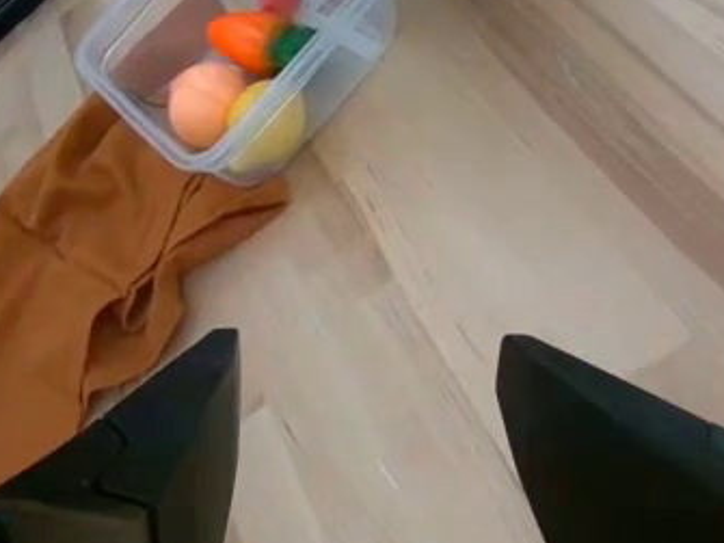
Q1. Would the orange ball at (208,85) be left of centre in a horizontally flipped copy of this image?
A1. no

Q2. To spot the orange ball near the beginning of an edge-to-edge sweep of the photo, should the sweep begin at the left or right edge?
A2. left

